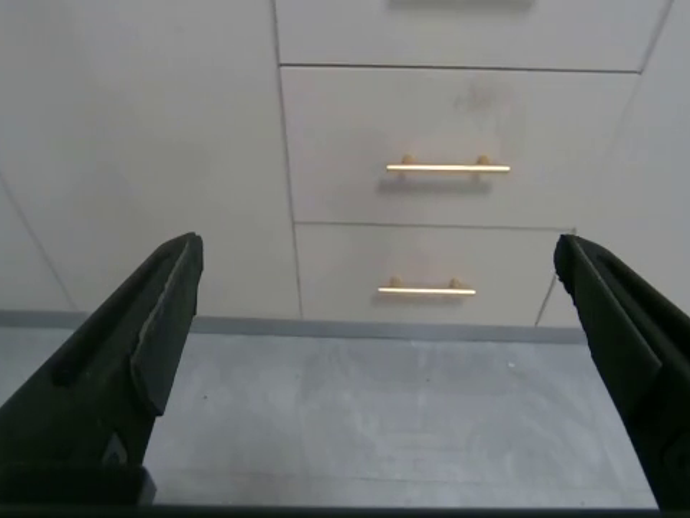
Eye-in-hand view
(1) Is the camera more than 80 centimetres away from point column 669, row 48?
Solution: no
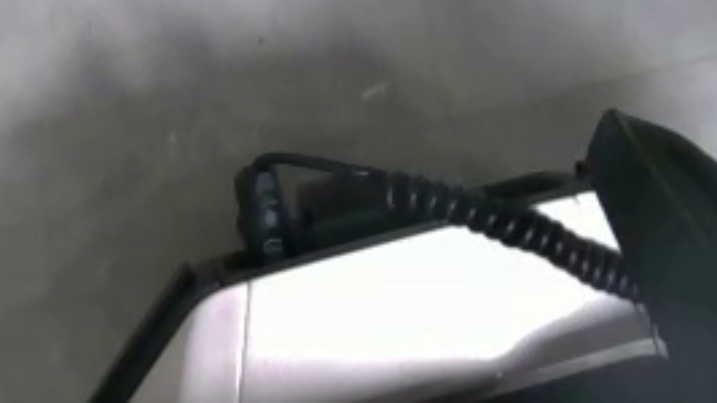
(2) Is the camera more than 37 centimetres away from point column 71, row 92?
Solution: yes
